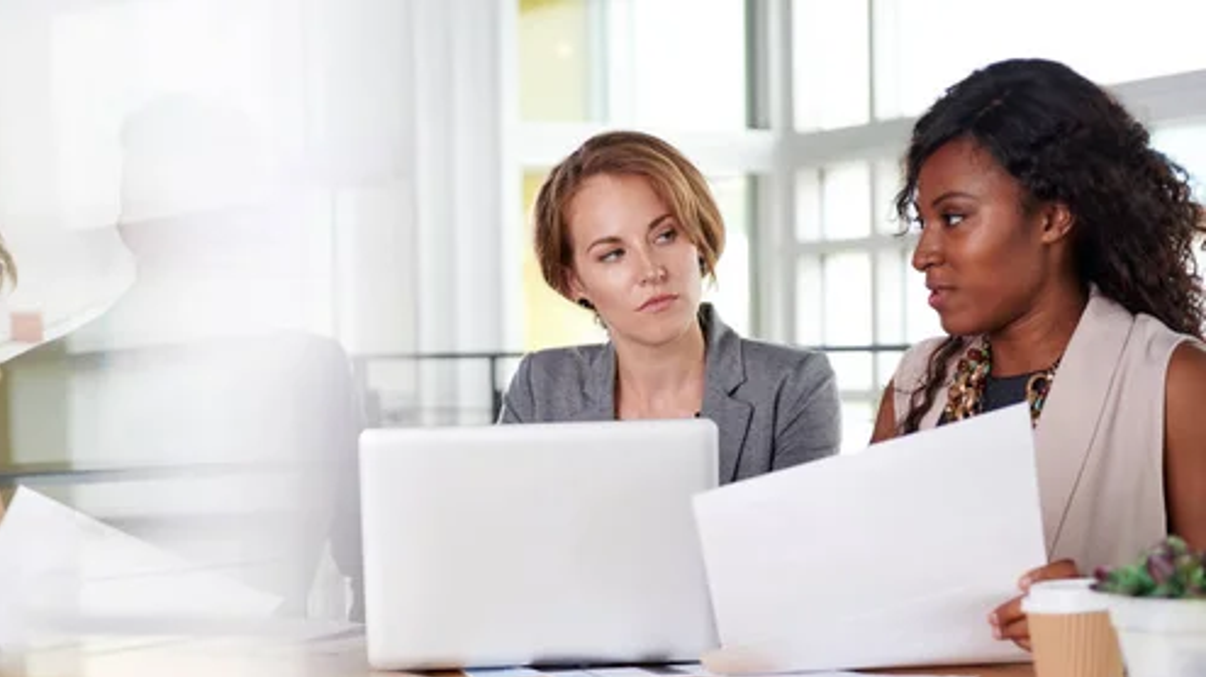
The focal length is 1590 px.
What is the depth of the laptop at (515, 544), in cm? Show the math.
Endpoints: (362, 549), (702, 551)
Actual size: about 31.6 cm
Apparent size = sqrt((702 - 362)^2 + (551 - 549)^2) = 340 px
Depth = focal length * actual size / apparent size = 1590 * 31.6 / 340 = 147.8 cm
